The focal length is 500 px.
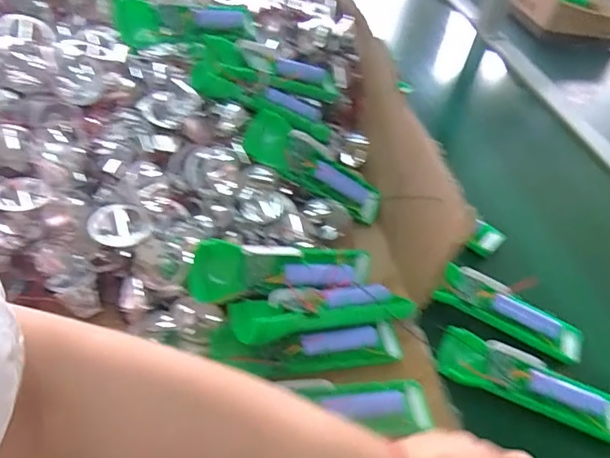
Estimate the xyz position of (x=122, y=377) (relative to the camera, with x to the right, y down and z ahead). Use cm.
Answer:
(-9.0, 7.3, 24.4)

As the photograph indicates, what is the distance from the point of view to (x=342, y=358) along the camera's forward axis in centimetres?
41.9

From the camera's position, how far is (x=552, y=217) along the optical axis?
1.213m

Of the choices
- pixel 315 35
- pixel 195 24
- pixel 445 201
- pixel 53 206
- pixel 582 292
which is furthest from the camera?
pixel 582 292

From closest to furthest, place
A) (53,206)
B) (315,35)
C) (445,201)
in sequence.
1. (53,206)
2. (445,201)
3. (315,35)

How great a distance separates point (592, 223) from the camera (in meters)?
1.175

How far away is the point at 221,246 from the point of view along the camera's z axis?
0.390 metres

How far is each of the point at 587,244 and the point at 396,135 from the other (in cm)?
90.5

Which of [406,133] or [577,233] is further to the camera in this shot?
[577,233]

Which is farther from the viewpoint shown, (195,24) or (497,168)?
(497,168)

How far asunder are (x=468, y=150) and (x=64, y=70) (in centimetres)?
100.2

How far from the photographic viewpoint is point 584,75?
3.339 feet

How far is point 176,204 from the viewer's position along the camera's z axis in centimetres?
41.3

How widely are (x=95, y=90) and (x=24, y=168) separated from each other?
0.097 m

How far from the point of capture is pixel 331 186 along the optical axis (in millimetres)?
512

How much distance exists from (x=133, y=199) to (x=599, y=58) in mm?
984

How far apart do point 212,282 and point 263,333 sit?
2.41 inches

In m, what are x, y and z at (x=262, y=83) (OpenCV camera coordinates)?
(-0.041, -0.142, 0.496)

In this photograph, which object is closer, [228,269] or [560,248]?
[228,269]

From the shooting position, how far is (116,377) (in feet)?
0.796

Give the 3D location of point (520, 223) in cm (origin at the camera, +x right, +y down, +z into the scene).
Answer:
(53.8, -1.4, 124.5)

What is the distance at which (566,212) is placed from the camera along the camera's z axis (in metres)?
1.197

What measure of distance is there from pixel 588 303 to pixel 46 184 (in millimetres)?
1171
